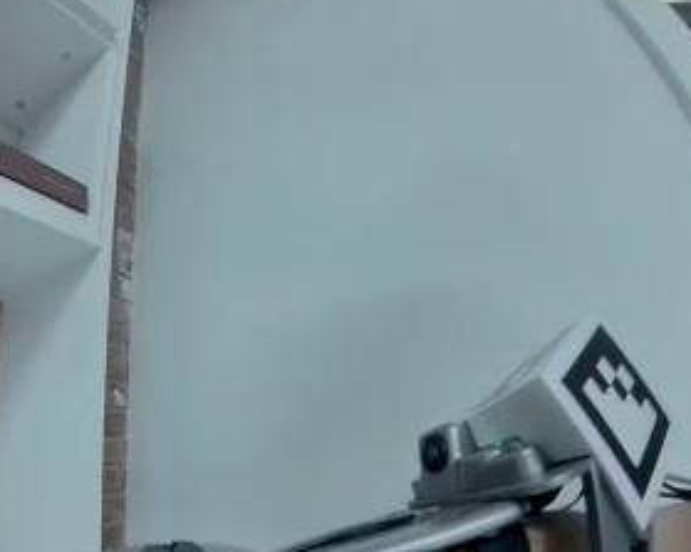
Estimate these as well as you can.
### distance from camera to pixel 278,409 in centimeters?
55.7 centimetres.

### please estimate depth for pixel 263,511
[centimeters]
50.0 centimetres.

### Quick one: depth of pixel 167,60 in centimeters?
97.5 centimetres.

